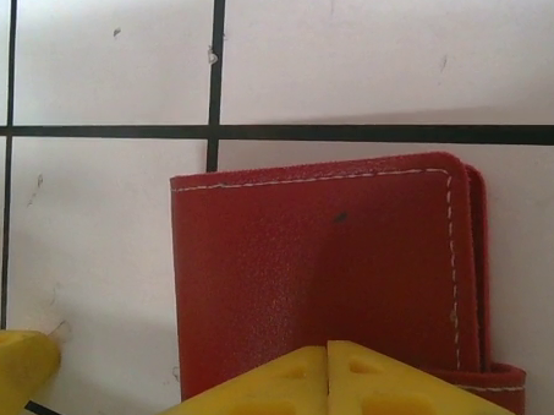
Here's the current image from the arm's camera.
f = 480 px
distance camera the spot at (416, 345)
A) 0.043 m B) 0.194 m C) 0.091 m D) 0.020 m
C)
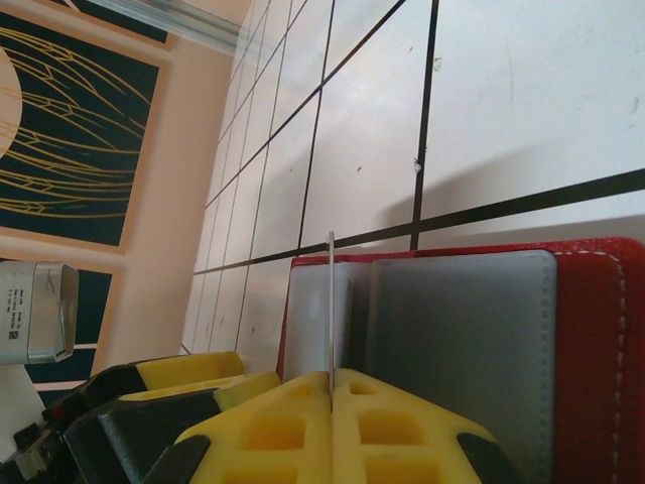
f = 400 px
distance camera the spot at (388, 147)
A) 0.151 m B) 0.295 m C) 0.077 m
A)
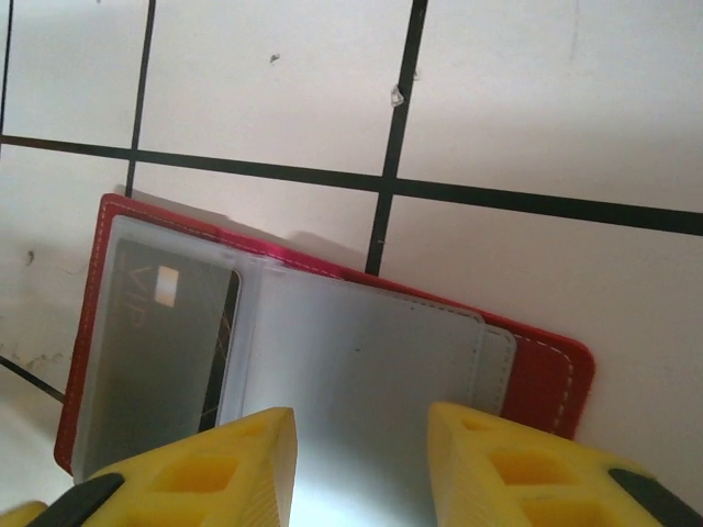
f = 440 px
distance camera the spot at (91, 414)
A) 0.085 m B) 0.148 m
B)
